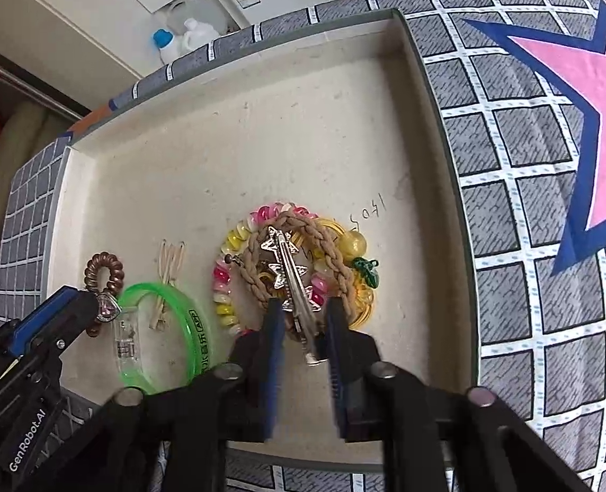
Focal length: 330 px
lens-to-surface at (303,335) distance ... 5.3 inches
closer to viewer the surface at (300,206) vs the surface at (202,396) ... the surface at (202,396)
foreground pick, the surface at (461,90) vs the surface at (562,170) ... the surface at (562,170)
